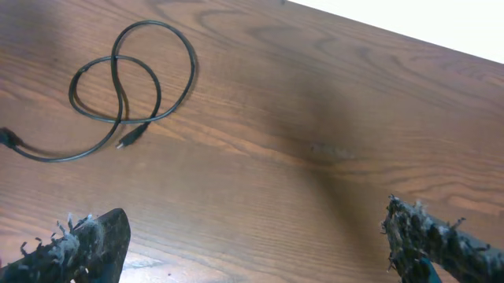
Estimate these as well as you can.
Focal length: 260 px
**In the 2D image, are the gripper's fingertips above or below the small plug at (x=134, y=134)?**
The gripper's fingertips appear below the small plug at (x=134, y=134) in the 2D image.

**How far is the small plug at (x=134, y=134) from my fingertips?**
I estimate 0.362 m.

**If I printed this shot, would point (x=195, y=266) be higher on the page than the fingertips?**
No.

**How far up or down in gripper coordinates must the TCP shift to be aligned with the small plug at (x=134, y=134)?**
You'd move 0.089 m down.

